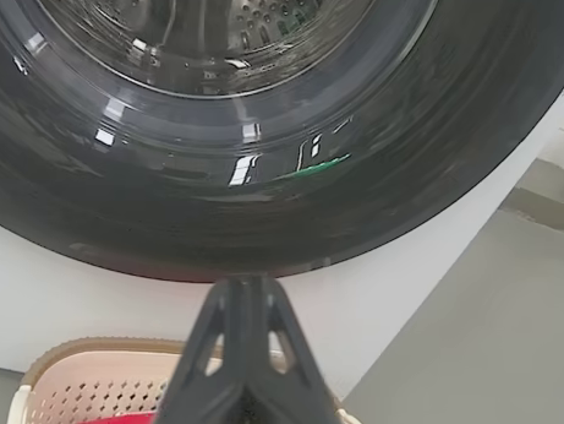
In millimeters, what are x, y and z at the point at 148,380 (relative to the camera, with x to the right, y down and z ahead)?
(-120, 152, 525)

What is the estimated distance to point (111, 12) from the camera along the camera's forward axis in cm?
41.8

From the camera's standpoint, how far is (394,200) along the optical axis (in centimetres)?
45.1

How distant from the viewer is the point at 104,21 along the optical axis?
41.8 centimetres

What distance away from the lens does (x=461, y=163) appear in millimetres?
436

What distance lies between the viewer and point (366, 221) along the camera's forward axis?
17.96 inches

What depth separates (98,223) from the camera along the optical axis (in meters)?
0.438

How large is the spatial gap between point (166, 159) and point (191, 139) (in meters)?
0.025

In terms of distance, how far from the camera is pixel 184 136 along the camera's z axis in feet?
1.492

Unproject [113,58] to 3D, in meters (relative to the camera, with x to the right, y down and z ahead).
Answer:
(-0.123, -0.111, 0.430)

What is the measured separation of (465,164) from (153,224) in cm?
23.3

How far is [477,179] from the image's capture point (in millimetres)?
437

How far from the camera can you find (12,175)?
410 millimetres

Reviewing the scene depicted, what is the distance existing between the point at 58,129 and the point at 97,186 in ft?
0.162

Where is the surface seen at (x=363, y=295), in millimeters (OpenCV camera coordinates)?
(71, 74, 520)
